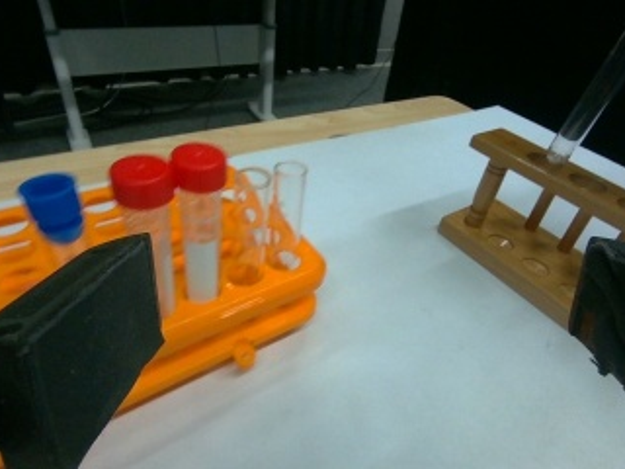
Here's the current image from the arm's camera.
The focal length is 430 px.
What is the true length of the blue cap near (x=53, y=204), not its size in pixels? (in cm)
2.3
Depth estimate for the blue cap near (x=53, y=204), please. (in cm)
13.0
